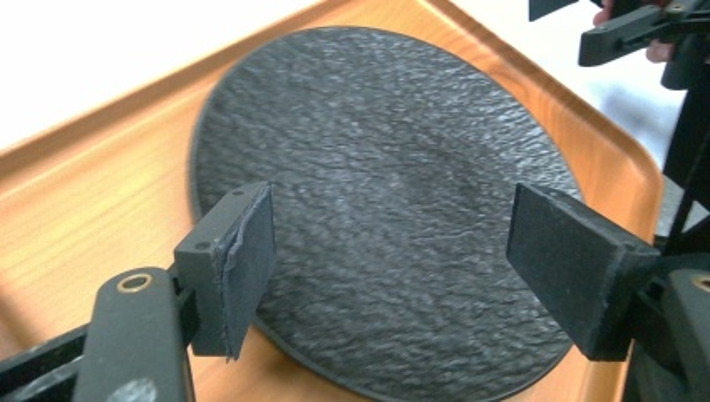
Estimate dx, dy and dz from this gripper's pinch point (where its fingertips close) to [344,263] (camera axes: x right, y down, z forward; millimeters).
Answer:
(-15, 25, 48)

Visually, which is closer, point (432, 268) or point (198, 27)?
point (432, 268)

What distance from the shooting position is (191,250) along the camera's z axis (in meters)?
0.068

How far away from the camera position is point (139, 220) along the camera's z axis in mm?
154

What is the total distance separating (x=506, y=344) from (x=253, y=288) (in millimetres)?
121

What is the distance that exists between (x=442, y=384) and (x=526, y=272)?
67 mm

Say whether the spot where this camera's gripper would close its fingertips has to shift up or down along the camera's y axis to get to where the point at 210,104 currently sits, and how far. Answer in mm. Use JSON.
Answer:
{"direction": "up", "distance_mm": 46}

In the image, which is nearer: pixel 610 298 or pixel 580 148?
pixel 610 298

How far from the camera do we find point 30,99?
17.0 cm

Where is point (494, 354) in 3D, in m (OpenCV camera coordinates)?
(0.059, 0.064, 0.152)

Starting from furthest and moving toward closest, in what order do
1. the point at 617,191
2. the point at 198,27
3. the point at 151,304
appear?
1. the point at 617,191
2. the point at 198,27
3. the point at 151,304

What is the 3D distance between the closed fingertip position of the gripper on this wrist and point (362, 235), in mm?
60

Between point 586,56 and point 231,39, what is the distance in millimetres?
217

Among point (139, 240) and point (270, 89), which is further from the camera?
point (270, 89)

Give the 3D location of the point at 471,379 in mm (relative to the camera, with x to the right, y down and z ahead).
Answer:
(46, 70, 141)

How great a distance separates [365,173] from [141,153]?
4.22 inches

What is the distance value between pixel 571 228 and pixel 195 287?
0.262 ft

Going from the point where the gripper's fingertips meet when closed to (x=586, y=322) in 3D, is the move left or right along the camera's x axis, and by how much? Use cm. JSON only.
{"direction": "right", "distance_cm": 3.8}

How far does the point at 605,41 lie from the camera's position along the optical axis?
21.0 cm

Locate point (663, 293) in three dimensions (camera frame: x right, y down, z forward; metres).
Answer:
(0.054, 0.016, 0.064)

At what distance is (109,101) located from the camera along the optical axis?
0.543ft

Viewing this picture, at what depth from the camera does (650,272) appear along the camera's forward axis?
6.8 cm

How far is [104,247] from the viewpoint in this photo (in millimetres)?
145

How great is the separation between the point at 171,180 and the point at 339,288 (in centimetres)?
9.2

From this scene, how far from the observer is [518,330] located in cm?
16.1

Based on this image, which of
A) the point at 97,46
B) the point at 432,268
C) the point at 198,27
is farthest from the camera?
the point at 198,27

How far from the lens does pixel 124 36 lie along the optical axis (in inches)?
8.00
